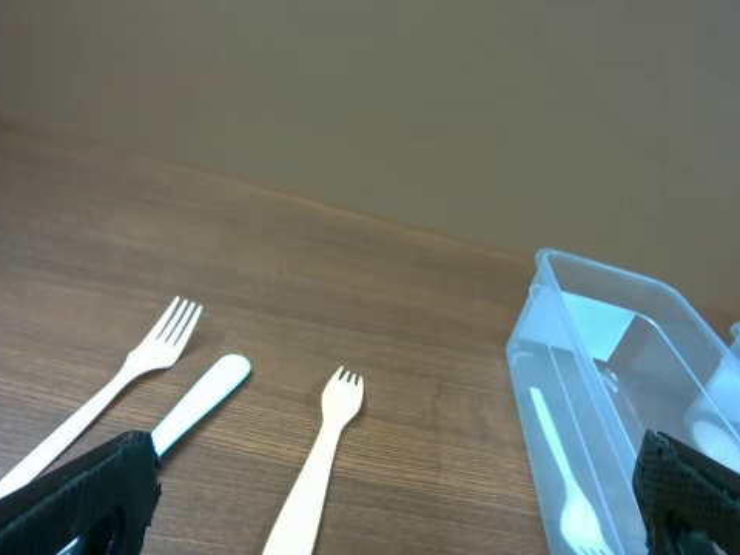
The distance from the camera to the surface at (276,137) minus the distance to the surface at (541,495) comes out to 274 mm.
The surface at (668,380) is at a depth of 410 mm.
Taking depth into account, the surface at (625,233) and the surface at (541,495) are 420 mm apart.
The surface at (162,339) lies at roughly 347 mm from the camera.
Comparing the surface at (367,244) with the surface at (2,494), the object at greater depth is the surface at (367,244).
